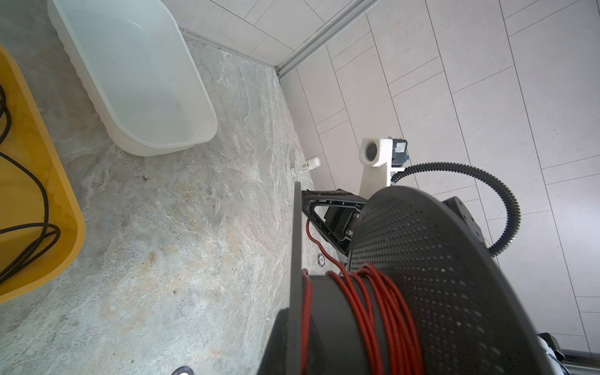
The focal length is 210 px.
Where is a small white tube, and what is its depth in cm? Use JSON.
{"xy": [313, 163], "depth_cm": 61.0}
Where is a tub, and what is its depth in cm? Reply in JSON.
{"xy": [122, 39], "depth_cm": 34.8}
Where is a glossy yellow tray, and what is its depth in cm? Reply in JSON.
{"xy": [42, 162], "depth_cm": 22.3}
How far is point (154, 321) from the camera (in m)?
0.300
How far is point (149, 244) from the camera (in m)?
0.316
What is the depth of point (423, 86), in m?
0.585
